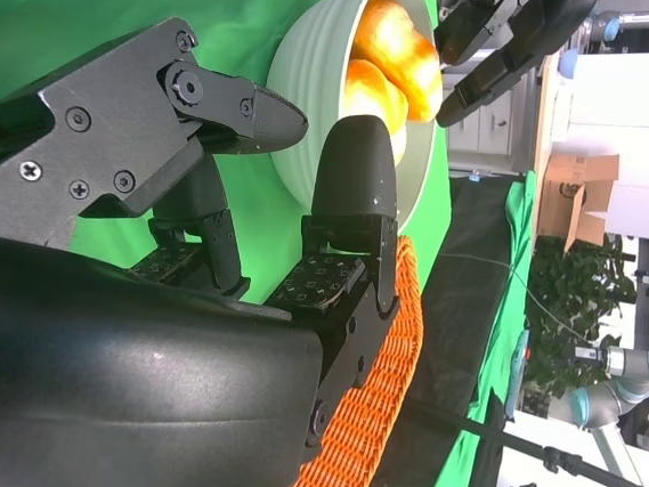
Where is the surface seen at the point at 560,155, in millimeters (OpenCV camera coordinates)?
(1243, -464, 2307)

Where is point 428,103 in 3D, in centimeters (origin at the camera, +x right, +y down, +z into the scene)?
(8.3, -11.3, 35.3)

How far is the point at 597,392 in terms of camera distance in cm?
141.9

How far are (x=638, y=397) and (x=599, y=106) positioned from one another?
1.47m

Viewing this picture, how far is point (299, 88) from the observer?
29.2cm

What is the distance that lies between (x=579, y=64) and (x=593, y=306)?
2865mm

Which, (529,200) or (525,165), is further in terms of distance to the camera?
(525,165)

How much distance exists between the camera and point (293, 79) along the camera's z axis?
11.70 inches

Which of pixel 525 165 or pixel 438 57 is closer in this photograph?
pixel 438 57

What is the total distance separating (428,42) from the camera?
13.42 inches

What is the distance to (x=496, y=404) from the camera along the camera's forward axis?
3.824 ft

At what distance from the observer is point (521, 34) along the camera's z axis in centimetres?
33.3

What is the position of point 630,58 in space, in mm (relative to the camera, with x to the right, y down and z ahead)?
(1349, -817, 1913)

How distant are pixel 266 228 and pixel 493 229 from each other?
3.217 feet

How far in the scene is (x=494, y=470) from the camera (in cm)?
122.4

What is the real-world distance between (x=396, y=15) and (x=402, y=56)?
0.03m

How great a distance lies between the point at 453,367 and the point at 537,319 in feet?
11.24

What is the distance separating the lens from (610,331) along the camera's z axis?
14.379 feet

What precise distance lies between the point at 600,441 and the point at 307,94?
1643mm

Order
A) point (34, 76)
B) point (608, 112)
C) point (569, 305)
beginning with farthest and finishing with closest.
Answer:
point (569, 305), point (608, 112), point (34, 76)

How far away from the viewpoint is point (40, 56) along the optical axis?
8.12 inches

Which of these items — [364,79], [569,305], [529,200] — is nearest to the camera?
[364,79]

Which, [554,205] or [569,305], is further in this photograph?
[569,305]
